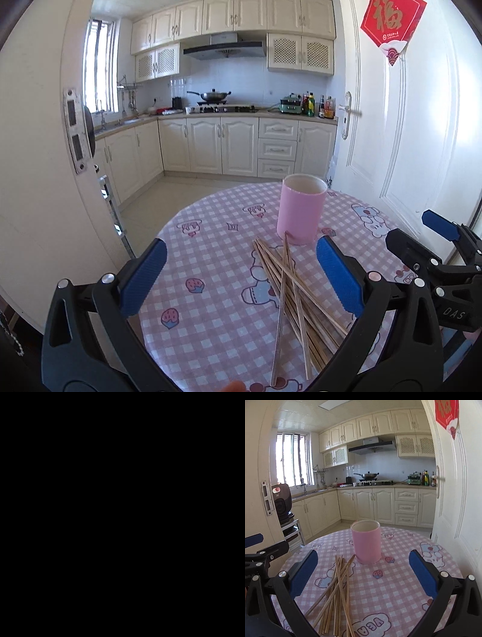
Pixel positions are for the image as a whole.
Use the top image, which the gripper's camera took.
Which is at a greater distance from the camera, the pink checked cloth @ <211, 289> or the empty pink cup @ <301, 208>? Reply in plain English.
Checking the pink checked cloth @ <211, 289> against the empty pink cup @ <301, 208>, the farther from the camera turns out to be the empty pink cup.
